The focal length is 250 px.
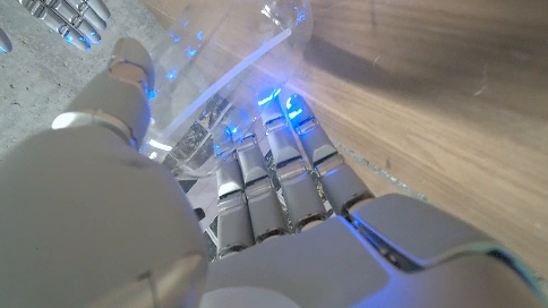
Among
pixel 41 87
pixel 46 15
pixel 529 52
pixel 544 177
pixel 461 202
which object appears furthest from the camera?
pixel 41 87

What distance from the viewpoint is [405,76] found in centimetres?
15.6

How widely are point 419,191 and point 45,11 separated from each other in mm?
446

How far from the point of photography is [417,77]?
150mm

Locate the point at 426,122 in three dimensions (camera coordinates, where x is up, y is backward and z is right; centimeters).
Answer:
(1.8, -17.2, 9.9)

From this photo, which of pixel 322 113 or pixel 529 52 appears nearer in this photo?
pixel 529 52

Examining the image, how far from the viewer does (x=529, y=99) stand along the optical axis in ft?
0.366

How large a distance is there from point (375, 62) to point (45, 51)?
2.642 feet

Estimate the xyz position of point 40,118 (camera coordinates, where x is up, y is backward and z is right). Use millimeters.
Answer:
(88, -674, -637)

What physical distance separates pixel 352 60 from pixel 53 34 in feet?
2.536

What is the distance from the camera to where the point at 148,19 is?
0.733 metres

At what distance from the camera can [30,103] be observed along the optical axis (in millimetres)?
650

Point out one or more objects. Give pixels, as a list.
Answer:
- transparent bottle (230, 45)

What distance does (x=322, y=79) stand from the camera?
24.0 centimetres

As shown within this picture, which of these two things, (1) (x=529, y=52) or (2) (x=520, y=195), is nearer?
(1) (x=529, y=52)

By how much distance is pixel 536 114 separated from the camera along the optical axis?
4.50 inches

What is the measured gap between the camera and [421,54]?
13.7 cm

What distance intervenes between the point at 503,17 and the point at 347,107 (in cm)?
14.5
